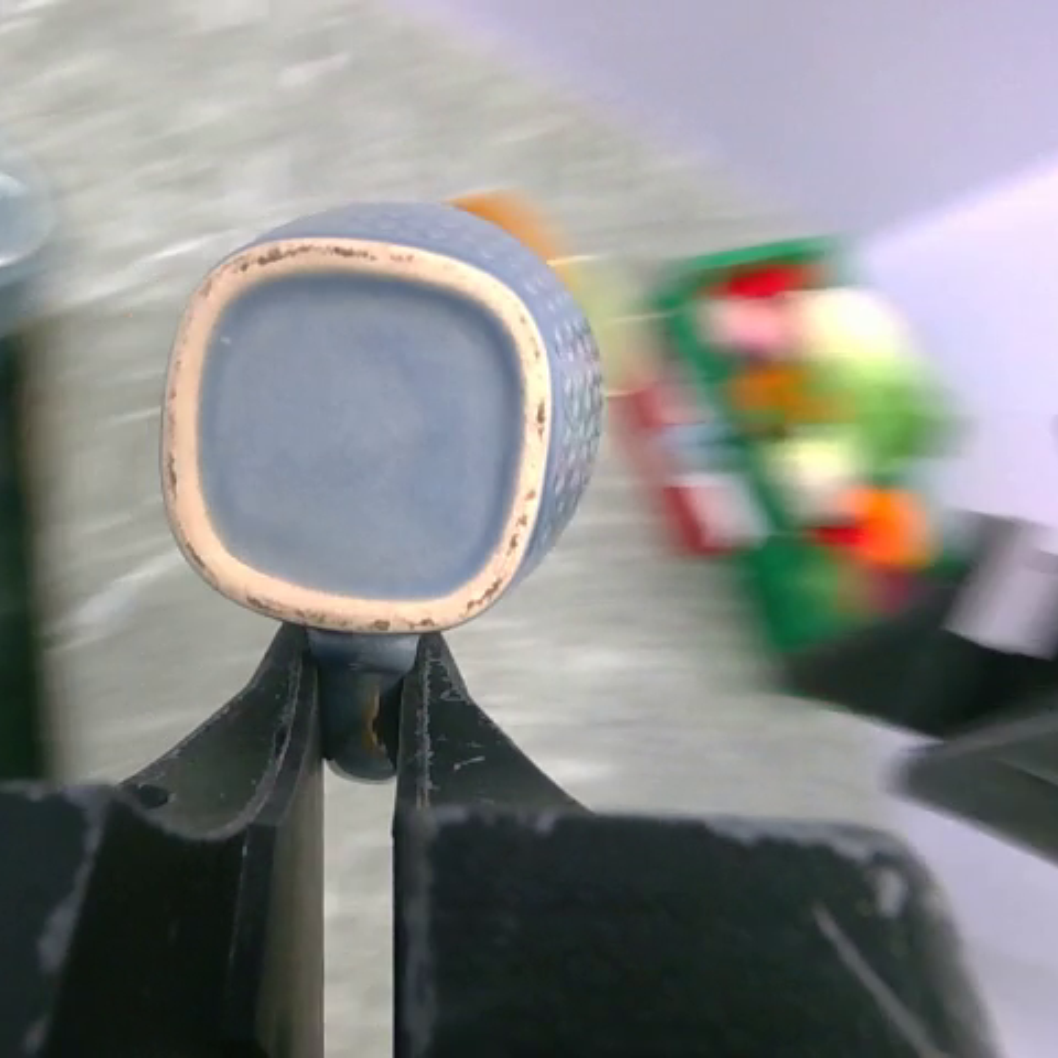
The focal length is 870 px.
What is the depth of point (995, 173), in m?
0.787
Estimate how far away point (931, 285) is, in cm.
85.1
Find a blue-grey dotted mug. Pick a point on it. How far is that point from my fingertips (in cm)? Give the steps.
Where the fingertips would meet: at (377, 637), depth ≈ 14.9 cm
Blue-grey dotted mug: at (382, 397), depth ≈ 9.3 cm
Ahead = object depth − fingertip depth = 9.3 − 14.9 = -5.6 cm
Right of the fingertips ≈ 0.3 cm
Down from the fingertips ≈ -3.2 cm
Total distance = √(ahead² + right² + down²) = √((-5.6)² + 0.3² + (-3.2)²) = 6.5 cm
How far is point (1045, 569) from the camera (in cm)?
33.9
